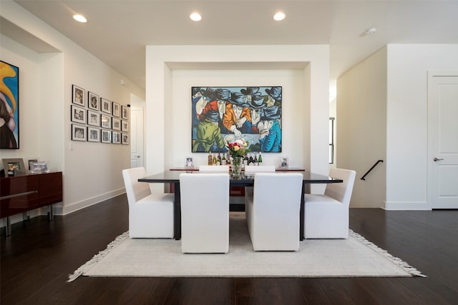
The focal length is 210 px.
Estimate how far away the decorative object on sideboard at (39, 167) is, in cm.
309.2
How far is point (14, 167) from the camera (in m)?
2.830
